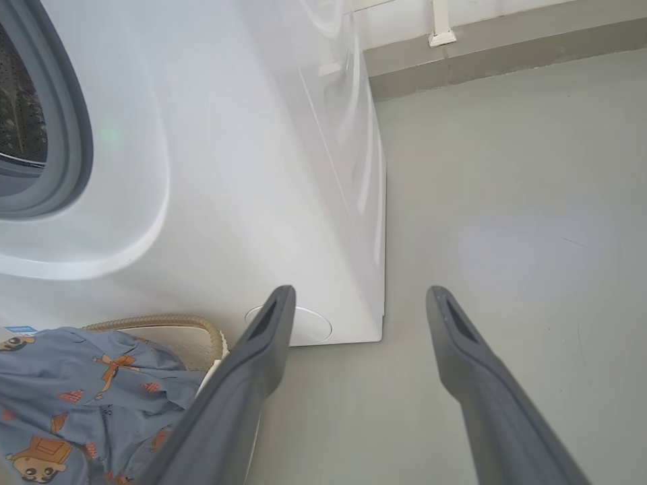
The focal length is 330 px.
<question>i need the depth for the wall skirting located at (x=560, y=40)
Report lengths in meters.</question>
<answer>0.701</answer>
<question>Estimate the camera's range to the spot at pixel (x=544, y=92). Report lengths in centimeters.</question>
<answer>67.2</answer>
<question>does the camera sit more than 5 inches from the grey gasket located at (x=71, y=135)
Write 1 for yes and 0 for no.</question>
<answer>1</answer>
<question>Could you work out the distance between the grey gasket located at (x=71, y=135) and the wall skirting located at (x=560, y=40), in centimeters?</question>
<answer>94.8</answer>
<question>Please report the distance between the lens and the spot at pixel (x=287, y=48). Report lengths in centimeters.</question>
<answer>20.8</answer>
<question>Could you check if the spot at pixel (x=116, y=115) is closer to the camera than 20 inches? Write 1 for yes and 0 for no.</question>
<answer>1</answer>
